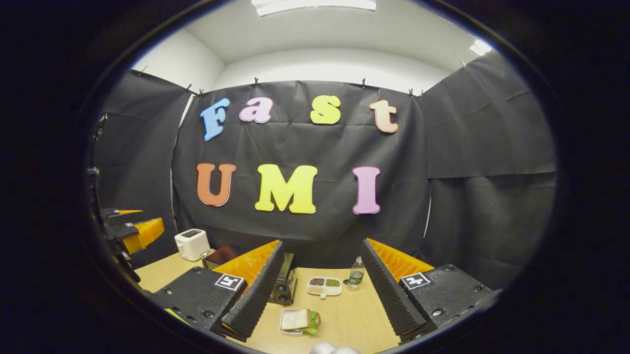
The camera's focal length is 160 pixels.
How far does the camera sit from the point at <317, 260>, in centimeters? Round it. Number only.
80
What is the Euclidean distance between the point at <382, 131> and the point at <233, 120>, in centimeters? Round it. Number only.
97
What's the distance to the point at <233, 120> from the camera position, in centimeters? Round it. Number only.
88
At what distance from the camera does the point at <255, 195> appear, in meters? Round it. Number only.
0.83
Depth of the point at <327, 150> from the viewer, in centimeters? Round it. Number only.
87
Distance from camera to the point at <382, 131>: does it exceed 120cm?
No.
